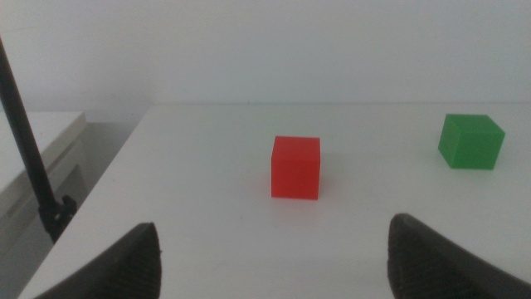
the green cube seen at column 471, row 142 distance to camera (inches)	17.8
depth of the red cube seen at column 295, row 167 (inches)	15.8
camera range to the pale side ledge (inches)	22.7
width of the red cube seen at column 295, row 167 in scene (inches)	2.0
